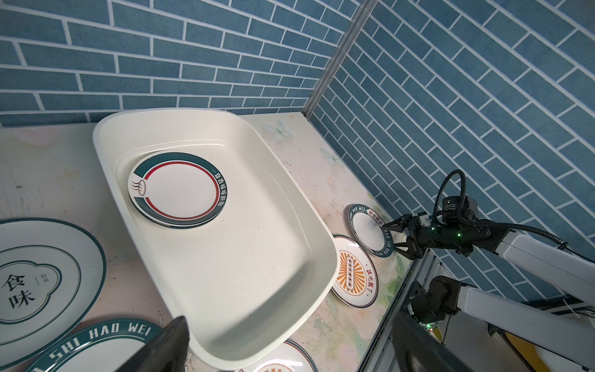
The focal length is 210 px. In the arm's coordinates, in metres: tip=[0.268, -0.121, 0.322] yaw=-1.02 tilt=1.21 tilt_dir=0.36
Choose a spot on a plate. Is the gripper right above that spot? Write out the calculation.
Plate: pixel (52, 257)
Spot straight below the gripper: (205, 366)
Gap right in the image ≈ -0.227 m
Gap up in the image ≈ 0.121 m
Image right, in the arm's axes = (cos(yaw), sin(yaw)) = (cos(-1.02), sin(-1.02)) = (0.523, -0.852)
Image up, in the arm's axes = (-sin(yaw), cos(yaw)) = (0.852, 0.523)
Move = gap right × image right + gap up × image up = -0.227 × (0.523, -0.852) + 0.121 × (0.852, 0.523) = (-0.016, 0.257) m
Goal = tip + move = (0.268, -0.121) + (-0.016, 0.257) = (0.252, 0.136) m
Length of the move = √((-0.016)² + 0.257²) = 0.257 m
Lined up (within 0.02 m)? 0.257 ≥ 0.02, so no
